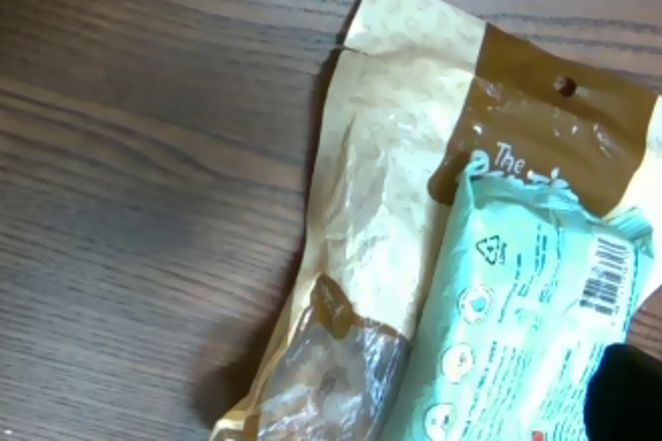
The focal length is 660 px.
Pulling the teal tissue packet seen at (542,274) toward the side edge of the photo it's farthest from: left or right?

left

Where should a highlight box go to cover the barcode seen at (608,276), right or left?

right

